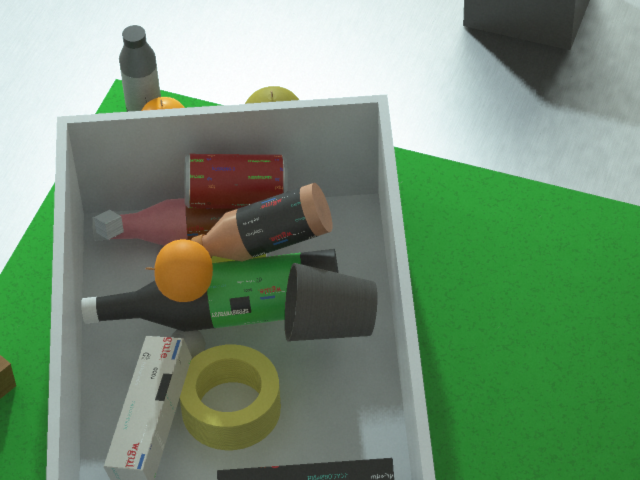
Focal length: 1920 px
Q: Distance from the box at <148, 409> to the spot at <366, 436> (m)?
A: 0.26
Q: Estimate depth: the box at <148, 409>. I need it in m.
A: 2.14
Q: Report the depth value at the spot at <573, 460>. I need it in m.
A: 2.19
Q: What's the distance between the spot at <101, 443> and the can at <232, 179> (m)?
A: 0.35
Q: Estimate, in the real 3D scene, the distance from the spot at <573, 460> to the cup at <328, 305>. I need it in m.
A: 0.33
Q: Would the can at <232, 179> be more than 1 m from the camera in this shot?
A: yes
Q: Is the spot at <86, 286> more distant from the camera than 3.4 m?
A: no
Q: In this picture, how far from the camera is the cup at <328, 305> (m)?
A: 2.13
